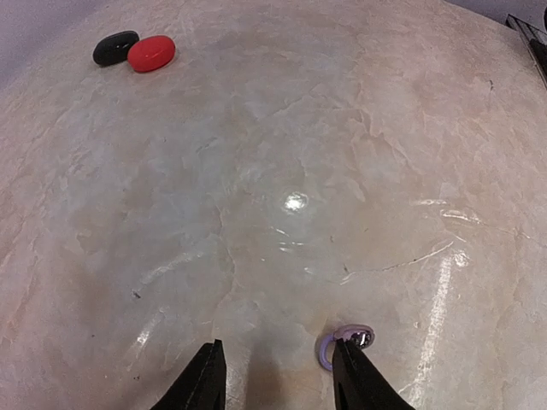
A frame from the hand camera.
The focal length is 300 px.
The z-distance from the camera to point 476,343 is 0.127 m.
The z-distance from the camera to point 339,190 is 0.179 m.
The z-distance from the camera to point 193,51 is 0.271 m.
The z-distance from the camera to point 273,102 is 0.223 m.
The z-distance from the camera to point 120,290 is 0.151 m.
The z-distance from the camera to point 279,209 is 0.174 m.
